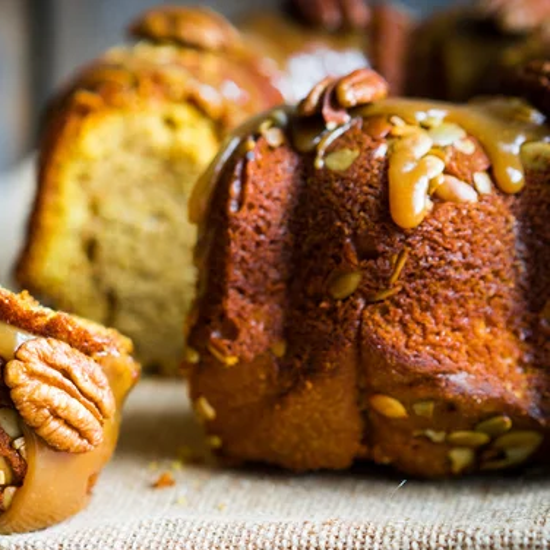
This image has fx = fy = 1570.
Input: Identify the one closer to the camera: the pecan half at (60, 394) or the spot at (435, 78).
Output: the pecan half at (60, 394)
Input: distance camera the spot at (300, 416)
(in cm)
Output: 40 cm
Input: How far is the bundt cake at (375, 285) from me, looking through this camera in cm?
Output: 38 cm
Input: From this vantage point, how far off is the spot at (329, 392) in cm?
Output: 39 cm
